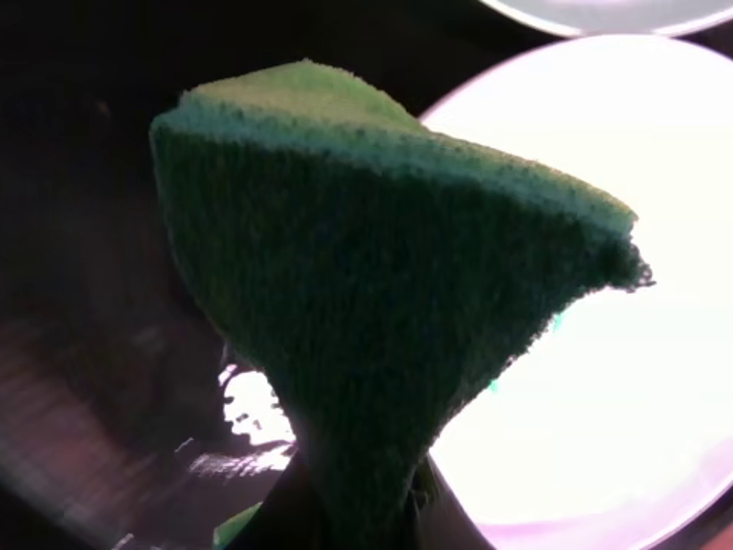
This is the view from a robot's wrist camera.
1. Can you see a green sponge? Reply YES or NO.
YES.
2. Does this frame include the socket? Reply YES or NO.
NO.
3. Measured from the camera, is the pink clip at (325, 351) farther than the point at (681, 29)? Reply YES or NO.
This image doesn't seem to have a pink clip in it.
